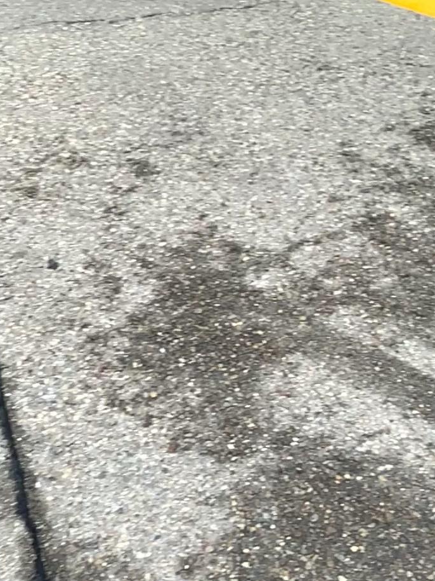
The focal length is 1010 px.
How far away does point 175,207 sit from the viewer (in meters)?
2.79

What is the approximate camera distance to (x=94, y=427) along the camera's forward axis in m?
2.08

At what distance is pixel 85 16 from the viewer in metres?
4.00

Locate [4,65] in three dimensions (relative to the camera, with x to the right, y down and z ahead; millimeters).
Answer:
(-768, -811, 3658)

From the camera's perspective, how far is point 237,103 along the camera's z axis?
331 cm

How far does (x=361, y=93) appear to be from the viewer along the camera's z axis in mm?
3328

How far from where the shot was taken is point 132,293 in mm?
2463

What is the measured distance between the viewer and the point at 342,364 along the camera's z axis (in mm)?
2203

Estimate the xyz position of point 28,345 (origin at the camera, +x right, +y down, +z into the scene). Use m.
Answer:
(-0.44, 0.13, 2.31)

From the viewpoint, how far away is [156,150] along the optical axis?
307 centimetres

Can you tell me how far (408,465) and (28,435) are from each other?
2.54 ft

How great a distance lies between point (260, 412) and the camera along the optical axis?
6.86 feet

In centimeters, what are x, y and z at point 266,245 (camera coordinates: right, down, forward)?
(12, -11, 261)
